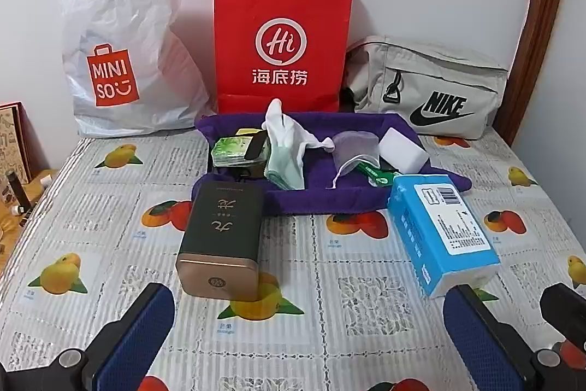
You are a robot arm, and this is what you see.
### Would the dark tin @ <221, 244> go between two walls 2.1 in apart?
No

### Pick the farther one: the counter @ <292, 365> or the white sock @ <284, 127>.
The white sock is more distant.

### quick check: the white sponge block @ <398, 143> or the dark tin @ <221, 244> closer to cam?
The dark tin is nearer.

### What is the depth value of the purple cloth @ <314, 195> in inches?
16.8 in.

